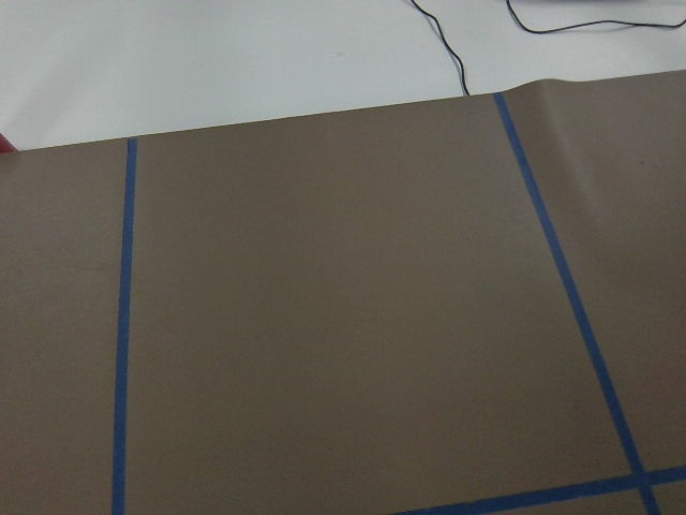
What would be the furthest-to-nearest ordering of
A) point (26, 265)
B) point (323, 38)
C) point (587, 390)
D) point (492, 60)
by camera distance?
point (323, 38) > point (492, 60) > point (26, 265) > point (587, 390)

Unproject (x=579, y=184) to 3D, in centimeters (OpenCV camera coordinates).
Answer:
(25.0, -8.1, 52.9)

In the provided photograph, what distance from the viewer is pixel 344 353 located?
0.44 m

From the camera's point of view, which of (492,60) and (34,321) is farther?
(492,60)

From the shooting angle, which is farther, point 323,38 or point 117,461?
point 323,38

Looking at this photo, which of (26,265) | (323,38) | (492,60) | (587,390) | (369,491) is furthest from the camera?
(323,38)

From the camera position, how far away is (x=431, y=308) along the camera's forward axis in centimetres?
46.2

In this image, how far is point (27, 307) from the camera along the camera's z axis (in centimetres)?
45.2

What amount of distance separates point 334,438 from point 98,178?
355mm

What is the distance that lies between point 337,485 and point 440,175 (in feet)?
1.05

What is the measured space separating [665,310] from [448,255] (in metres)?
0.21

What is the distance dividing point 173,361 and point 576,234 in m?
0.41

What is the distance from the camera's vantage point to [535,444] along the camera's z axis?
41.1 cm

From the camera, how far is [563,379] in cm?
43.6

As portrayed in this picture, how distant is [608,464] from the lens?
1.329 ft

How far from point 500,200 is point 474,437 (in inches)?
9.45

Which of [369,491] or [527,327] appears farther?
[527,327]

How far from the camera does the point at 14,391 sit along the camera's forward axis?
16.50 inches

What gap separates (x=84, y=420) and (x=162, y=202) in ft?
0.71

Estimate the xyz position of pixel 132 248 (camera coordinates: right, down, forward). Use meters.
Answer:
(-0.204, -0.012, 0.481)

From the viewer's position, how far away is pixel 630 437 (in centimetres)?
41.5

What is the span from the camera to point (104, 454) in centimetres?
39.9

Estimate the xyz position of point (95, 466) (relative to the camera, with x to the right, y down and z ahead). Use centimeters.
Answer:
(-19.7, 16.4, 39.5)
